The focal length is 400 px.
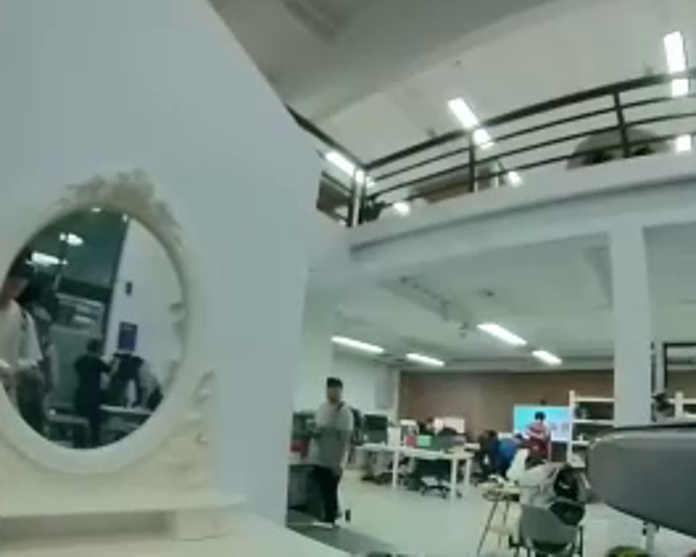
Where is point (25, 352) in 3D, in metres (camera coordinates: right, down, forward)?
(-0.707, 0.129, 0.744)

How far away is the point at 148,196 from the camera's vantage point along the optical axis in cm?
95.4

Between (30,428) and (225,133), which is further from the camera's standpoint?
(225,133)

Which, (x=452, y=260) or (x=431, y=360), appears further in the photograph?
(x=431, y=360)

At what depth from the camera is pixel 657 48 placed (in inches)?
138.90

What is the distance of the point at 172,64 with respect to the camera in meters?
1.08

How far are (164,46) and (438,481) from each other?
17.932ft

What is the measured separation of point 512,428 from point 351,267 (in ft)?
10.87

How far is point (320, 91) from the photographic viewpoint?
16.054 feet

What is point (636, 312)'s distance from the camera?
6.694 ft

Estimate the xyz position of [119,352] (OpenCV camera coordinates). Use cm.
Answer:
(-56.1, 16.2, 90.6)

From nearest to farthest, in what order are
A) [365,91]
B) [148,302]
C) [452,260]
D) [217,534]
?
[217,534] < [148,302] < [452,260] < [365,91]

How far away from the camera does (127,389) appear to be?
2.944 feet

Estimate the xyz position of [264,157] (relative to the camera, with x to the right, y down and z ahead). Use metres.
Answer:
(-0.271, -0.400, 1.318)

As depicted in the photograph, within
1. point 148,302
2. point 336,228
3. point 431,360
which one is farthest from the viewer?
point 431,360

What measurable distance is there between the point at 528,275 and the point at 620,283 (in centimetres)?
148.8

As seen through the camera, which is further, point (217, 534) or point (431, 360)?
point (431, 360)

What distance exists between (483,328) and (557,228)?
7.560ft

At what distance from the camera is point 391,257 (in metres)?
3.49

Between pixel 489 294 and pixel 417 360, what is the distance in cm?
143.0

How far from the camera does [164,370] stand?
3.184 feet

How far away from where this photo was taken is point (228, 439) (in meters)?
1.04

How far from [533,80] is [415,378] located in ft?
13.74
